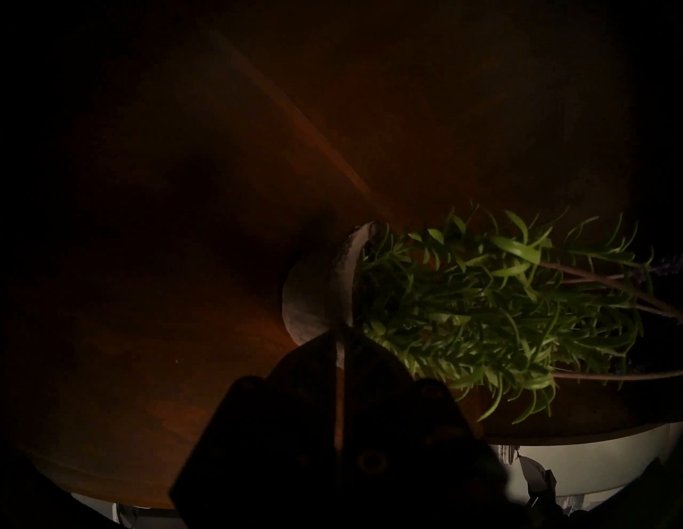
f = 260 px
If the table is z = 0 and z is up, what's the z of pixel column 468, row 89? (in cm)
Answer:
13.3
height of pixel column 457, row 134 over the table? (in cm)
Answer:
11.0
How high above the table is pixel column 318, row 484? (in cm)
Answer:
9.9
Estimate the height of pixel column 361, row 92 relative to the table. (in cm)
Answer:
5.7
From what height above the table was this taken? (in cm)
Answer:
14.1
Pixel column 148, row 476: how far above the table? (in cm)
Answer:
0.0
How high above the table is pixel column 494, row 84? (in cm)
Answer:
15.4
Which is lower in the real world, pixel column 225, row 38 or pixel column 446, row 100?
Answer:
pixel column 225, row 38
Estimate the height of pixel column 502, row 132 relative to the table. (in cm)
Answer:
14.7
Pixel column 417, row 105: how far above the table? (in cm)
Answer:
9.1
